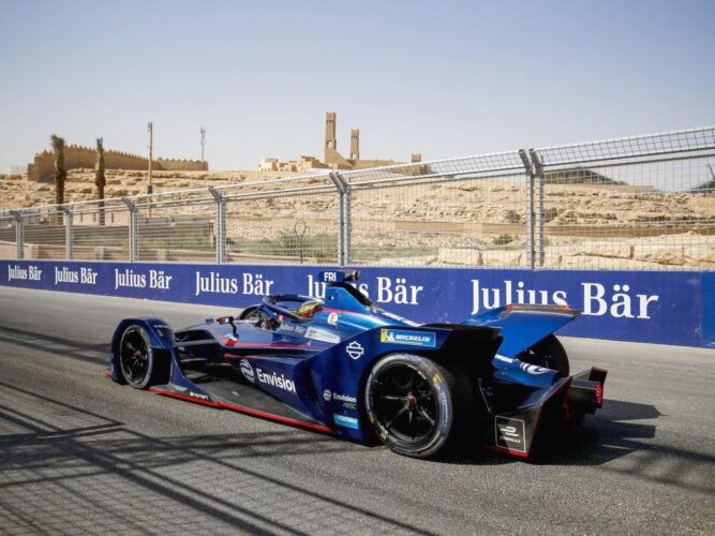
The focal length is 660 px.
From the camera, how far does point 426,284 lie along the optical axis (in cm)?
1078

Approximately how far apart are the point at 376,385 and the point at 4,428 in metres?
2.77

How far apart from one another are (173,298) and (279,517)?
43.6 ft

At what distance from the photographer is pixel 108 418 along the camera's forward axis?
5.11 metres

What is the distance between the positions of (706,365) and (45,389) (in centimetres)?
683

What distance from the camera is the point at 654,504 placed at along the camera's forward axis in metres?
3.33

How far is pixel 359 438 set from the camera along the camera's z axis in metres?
4.34

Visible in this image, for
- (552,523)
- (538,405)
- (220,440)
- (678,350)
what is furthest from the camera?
(678,350)

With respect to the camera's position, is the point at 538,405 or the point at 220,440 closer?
the point at 538,405

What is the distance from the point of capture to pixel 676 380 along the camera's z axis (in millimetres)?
6494

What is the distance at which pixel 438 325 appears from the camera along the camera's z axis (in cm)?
422

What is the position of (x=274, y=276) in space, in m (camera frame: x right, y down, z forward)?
(-1.64, 0.16, 13.24)

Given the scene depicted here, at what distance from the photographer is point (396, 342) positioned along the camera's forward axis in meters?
4.08

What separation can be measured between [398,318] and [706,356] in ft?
15.2

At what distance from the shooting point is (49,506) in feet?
11.2

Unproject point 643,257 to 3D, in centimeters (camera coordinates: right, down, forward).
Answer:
(377, -13, 869)

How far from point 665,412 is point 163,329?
430 centimetres

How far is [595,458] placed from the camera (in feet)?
13.4

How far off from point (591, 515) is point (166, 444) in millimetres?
2701

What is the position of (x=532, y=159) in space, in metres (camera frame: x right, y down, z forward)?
(2.55, -1.59, 9.65)

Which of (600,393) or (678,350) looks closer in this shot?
(600,393)

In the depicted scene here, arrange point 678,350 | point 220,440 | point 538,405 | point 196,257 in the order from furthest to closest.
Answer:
point 196,257 > point 678,350 > point 220,440 > point 538,405

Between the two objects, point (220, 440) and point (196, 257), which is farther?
point (196, 257)
